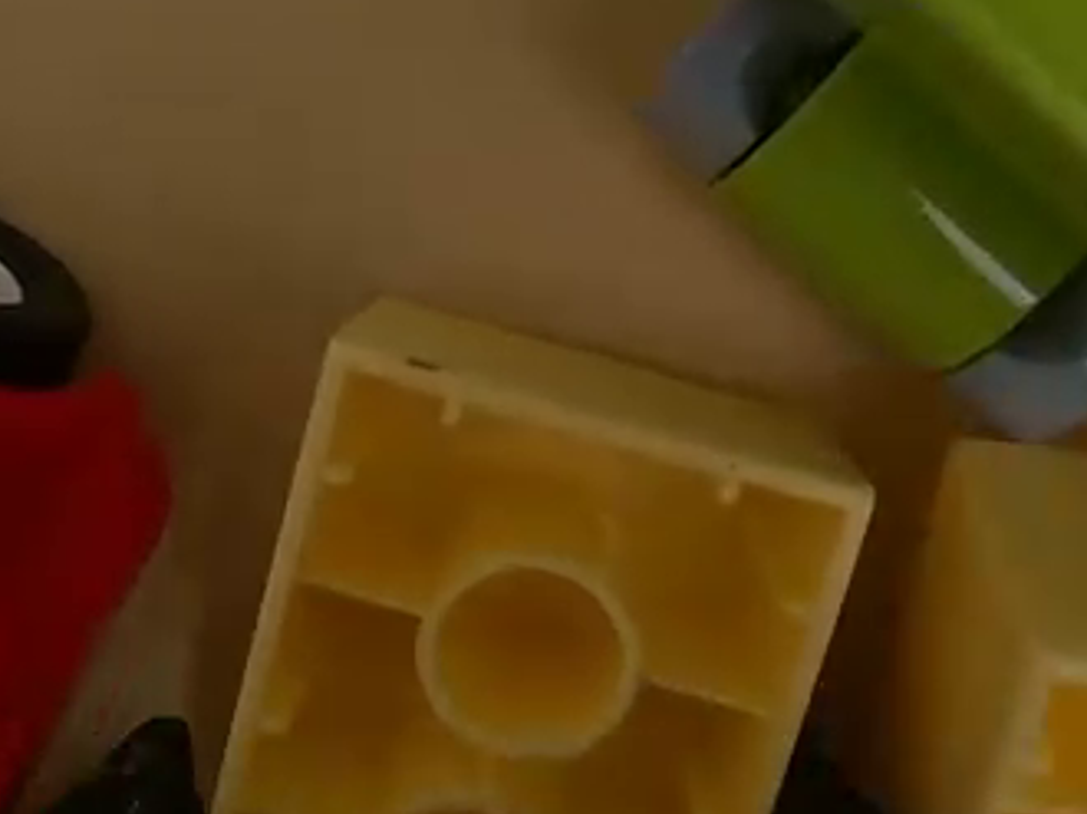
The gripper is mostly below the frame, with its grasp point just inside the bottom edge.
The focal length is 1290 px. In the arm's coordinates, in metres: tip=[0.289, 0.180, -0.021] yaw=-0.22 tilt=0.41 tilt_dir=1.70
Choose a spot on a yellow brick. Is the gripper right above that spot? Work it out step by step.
Yellow brick: pixel (535, 650)
Where the gripper would land: (450, 792)
Offset right in the image ≈ 0.008 m
Offset up in the image ≈ 0.016 m
Image right, in the arm's axes = (cos(yaw), sin(yaw)) = (cos(-0.22), sin(-0.22)) = (0.976, -0.218)
Image up, in the arm's axes = (-sin(yaw), cos(yaw)) = (0.218, 0.976)
Move = offset right × image right + offset up × image up = 0.008 × (0.976, -0.218) + 0.016 × (0.218, 0.976) = (0.011, 0.014) m
New position = tip + move = (0.289, 0.180) + (0.011, 0.014) = (0.300, 0.194) m
Distance to move = √(0.011² + 0.014²) = 0.018 m
Lined up (within 0.02 m)? 0.018 < 0.02, so yes
